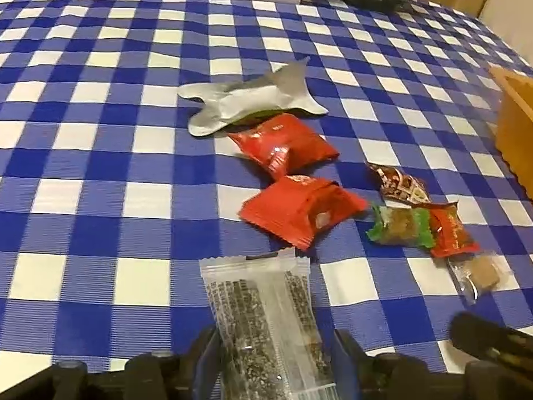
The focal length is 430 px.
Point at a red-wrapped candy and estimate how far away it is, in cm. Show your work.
Pixel: (293, 208)
Edge pixels: (281, 177), (318, 232)
Span in the image = sqrt((318 - 281)**2 + (232 - 177)**2) = 66 px
Physical span ~ 3.7 cm
Distance = focal length * physical span / span in the image = 430 * 3.7 / 66 = 24.1 cm
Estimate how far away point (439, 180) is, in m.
0.304
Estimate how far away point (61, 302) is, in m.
0.182
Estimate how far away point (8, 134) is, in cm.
24.4
